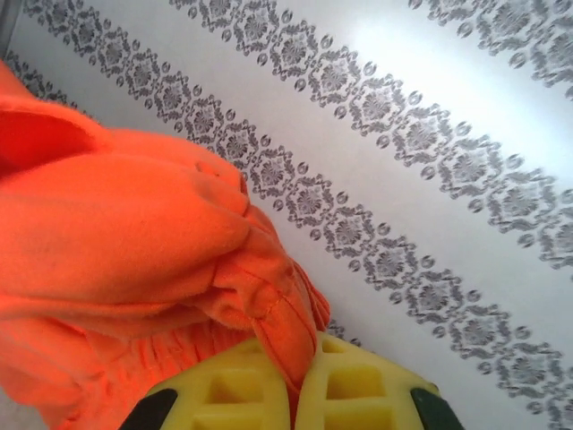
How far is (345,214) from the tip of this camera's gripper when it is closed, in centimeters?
33.3

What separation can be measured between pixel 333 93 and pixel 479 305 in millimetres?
284

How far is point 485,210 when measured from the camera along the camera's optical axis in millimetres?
366

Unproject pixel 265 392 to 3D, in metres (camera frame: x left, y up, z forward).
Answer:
(0.004, -0.031, 0.063)

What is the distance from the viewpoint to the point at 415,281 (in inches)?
15.66

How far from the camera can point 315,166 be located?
42.3 cm

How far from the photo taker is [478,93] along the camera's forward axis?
14.01 inches

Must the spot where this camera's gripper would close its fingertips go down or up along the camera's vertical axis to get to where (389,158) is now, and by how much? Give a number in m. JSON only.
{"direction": "up", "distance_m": 0.103}

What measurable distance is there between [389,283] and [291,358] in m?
0.361

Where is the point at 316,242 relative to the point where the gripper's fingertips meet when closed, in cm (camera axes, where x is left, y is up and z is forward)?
(-3.6, 0.7, 34.0)

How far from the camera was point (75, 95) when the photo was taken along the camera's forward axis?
1.755 feet

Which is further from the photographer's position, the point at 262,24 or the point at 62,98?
the point at 62,98

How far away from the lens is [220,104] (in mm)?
454

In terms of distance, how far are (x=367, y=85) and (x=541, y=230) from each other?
234 millimetres

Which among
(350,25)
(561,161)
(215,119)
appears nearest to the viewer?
(561,161)

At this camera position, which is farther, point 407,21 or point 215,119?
point 215,119

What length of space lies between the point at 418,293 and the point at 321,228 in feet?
0.435

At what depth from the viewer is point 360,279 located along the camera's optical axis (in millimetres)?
420

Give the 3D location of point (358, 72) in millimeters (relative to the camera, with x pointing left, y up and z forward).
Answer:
(-81, 164, 393)

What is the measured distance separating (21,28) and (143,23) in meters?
0.238

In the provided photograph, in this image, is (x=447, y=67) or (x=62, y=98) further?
(x=62, y=98)

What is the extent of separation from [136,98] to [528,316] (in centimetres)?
55.6

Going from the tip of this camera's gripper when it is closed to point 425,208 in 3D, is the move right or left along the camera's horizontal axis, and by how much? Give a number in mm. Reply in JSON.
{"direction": "right", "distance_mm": 152}

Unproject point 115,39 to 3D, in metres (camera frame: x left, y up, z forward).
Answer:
(0.243, 0.255, 0.496)

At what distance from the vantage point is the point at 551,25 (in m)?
0.330

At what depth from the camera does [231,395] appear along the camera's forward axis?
0.072m

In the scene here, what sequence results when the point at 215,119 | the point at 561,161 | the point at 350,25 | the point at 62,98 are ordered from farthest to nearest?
the point at 62,98 > the point at 215,119 > the point at 350,25 > the point at 561,161
